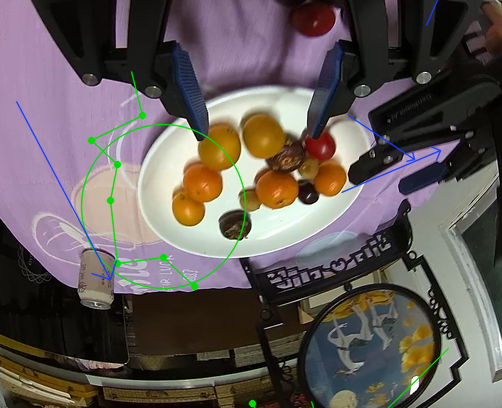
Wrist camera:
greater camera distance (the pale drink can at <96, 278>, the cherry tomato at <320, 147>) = pale drink can
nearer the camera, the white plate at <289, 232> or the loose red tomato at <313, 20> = loose red tomato
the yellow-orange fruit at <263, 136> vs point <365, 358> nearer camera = yellow-orange fruit at <263, 136>
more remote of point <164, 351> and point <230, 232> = point <164, 351>
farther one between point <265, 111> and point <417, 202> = point <417, 202>
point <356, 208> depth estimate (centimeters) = 38.1
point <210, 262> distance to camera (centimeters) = 41.1
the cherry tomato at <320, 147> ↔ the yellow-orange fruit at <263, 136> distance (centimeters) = 6.1
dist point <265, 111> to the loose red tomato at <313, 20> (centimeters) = 9.1
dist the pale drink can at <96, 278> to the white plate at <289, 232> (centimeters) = 31.2
